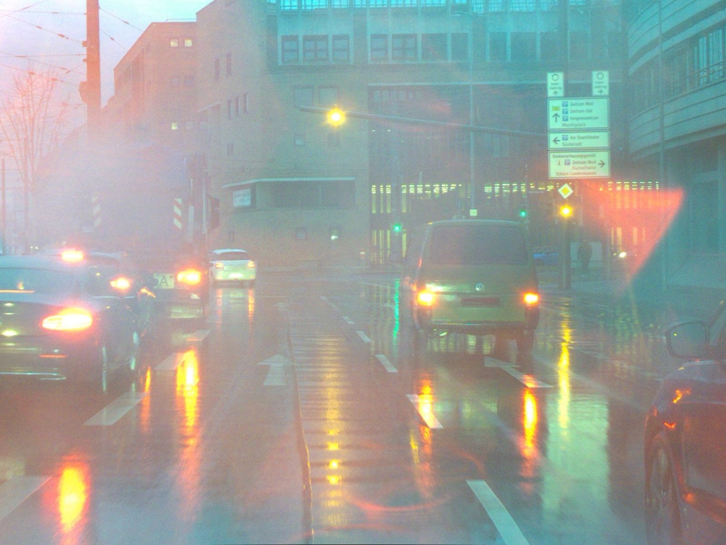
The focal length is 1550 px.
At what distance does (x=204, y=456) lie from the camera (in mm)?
29478

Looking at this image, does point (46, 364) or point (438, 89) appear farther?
point (438, 89)

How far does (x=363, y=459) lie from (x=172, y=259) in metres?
8.84

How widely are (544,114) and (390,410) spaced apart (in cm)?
3606

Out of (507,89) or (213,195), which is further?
(507,89)

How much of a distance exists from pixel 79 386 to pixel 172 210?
15.6m

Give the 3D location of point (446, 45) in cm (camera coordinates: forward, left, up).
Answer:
(5615, -301, 813)

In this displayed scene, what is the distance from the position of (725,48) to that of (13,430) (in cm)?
2128

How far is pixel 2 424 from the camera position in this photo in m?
13.9

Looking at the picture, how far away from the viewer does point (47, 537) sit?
13.9m

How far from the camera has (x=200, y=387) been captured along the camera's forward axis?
95.2 ft

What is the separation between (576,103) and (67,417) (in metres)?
43.9

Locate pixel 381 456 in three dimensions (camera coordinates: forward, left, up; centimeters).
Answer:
(2147, -25, -252)

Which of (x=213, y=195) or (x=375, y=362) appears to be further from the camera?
(x=213, y=195)

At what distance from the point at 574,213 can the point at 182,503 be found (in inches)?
1175

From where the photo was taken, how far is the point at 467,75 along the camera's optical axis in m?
56.2

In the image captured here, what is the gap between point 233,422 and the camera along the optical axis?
29375 millimetres

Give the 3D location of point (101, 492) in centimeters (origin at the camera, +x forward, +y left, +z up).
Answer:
(1405, 236, -198)

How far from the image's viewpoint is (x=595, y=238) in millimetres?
56155

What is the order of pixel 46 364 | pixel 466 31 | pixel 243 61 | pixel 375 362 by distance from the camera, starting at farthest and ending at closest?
pixel 466 31 > pixel 243 61 > pixel 375 362 > pixel 46 364

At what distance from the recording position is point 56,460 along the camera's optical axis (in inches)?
554

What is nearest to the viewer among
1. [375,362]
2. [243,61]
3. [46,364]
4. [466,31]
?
[46,364]

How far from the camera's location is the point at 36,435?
14.0m
